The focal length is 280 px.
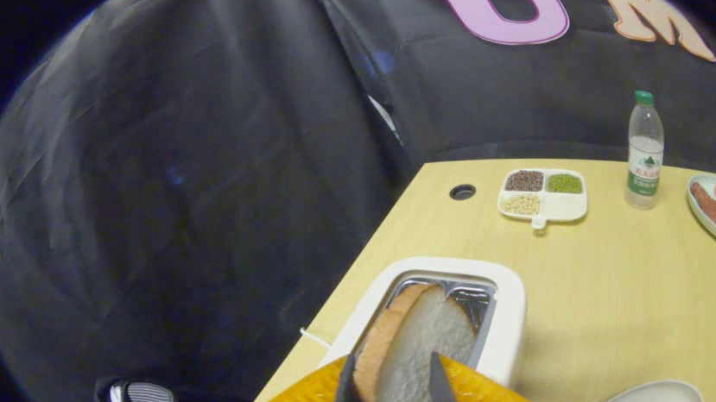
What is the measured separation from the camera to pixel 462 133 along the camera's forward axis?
2.444ft

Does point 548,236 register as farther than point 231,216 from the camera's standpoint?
No

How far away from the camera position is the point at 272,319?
0.61 metres

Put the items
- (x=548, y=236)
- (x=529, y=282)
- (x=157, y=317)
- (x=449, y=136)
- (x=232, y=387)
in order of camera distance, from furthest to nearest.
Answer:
(x=449, y=136) → (x=232, y=387) → (x=157, y=317) → (x=548, y=236) → (x=529, y=282)

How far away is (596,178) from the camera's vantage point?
428mm

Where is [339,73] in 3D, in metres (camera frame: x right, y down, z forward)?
(-0.058, -0.389, 0.679)

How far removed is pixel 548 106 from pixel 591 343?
2.115 ft

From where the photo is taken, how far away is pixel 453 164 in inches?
28.22

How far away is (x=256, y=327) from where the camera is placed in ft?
1.92

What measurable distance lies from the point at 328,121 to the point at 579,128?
641 mm

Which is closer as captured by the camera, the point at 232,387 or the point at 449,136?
the point at 232,387

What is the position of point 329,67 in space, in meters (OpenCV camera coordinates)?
(-0.084, -0.401, 0.660)

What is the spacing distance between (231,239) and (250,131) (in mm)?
264

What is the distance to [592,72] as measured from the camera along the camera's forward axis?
17.01 inches

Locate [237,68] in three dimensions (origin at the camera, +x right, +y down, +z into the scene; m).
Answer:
(-0.274, -0.352, 0.528)

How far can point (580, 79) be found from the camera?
46.6cm

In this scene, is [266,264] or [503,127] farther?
[503,127]

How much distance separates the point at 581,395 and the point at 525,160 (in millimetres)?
583

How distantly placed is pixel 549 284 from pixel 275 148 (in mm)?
594

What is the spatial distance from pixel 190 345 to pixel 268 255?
0.31m

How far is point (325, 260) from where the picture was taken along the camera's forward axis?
2.326 ft

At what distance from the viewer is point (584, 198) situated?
373mm

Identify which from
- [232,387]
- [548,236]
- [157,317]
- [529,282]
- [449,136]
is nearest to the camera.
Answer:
[529,282]
